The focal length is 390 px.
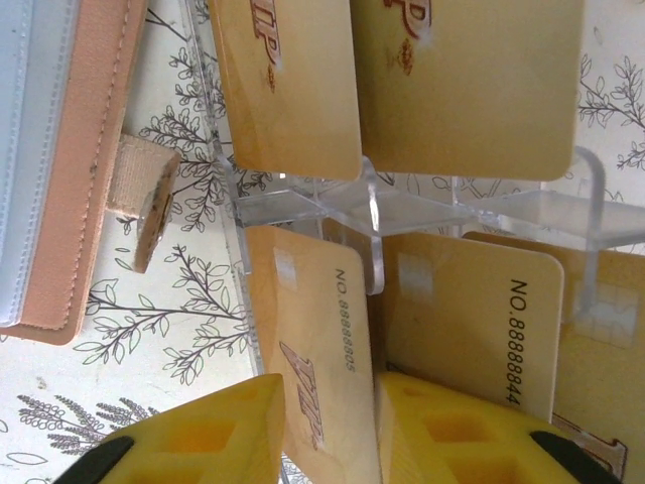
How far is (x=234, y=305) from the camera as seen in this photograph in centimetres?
12.6

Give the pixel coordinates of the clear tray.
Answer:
(403, 207)

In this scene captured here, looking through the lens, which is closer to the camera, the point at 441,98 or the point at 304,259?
the point at 441,98

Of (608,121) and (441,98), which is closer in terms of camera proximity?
(441,98)

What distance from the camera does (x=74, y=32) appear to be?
0.091 m

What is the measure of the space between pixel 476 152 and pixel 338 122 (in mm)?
24

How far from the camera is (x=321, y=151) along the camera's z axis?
75mm

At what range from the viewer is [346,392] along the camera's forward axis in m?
0.092

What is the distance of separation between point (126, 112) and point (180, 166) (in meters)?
0.019

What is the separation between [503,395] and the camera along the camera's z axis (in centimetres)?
7.3

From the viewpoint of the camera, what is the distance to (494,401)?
7.4 centimetres

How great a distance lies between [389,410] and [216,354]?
0.237 feet

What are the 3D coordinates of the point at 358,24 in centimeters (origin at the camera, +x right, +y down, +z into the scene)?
(0.6, -4.0, 7.3)

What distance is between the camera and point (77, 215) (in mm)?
104

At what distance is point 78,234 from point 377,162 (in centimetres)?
8.3

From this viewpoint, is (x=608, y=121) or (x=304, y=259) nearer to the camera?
(x=304, y=259)

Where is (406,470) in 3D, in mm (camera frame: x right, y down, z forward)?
(13, 37, 64)

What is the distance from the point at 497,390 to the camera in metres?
0.073
